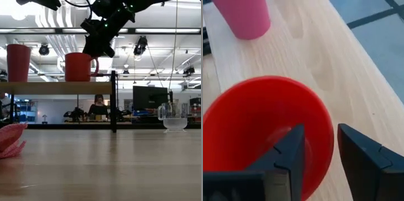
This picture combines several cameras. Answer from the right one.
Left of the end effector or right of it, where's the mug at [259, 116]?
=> left
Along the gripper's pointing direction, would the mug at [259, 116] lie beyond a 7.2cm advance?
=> No
